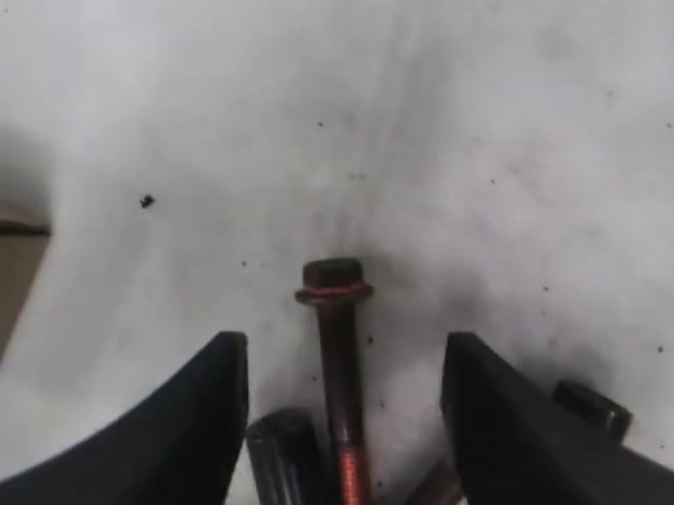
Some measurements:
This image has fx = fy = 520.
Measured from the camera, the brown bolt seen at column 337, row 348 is 5.3 inches away.
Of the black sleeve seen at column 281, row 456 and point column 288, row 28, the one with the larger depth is point column 288, row 28.
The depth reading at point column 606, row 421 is 5.1 inches.
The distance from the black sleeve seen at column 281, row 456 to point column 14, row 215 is 4.0 inches.
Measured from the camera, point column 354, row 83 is 5.8 inches away.
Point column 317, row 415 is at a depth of 5.8 inches.
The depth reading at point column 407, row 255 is 5.7 inches.
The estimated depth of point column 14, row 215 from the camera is 5.9 inches.
